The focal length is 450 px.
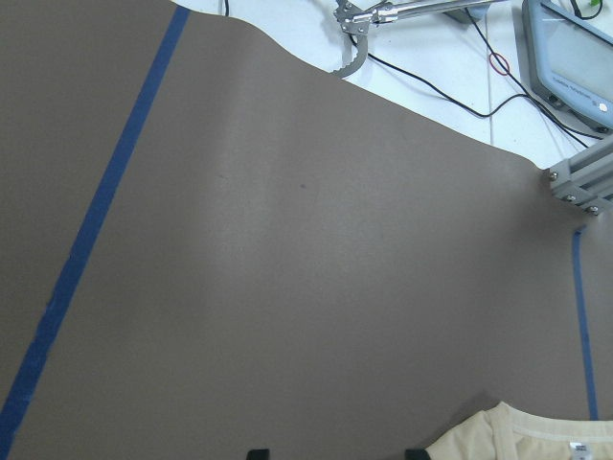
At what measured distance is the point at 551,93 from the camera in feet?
2.242

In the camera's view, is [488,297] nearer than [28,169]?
No

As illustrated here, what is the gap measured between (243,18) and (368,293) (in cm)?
36.2

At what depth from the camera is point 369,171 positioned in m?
0.353

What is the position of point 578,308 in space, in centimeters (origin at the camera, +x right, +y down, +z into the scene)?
(24.2, 6.7, 39.6)

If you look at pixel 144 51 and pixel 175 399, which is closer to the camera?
pixel 175 399

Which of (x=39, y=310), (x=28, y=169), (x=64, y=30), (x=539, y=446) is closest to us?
(x=39, y=310)

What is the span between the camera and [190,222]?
27.7cm

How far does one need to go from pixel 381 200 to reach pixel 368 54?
0.995 feet

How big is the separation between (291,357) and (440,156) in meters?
0.227

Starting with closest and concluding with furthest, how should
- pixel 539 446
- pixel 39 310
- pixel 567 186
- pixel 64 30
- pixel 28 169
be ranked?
pixel 39 310 → pixel 28 169 → pixel 64 30 → pixel 539 446 → pixel 567 186

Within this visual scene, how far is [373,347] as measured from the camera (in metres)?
0.298

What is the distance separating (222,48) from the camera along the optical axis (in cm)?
33.8

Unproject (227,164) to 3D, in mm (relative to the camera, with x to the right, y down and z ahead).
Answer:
(-54, -46, 303)

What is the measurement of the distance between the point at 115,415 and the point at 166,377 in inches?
1.17

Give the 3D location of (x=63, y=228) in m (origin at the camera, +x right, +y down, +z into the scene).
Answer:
(-0.134, -0.002, 0.246)

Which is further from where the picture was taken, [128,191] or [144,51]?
[144,51]

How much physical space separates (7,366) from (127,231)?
0.294 ft

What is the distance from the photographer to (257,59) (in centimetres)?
34.8

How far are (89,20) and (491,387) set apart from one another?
38.2 centimetres

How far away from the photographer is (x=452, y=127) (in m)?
0.588

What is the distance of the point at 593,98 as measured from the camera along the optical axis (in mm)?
705

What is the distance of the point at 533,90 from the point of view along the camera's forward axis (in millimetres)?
695
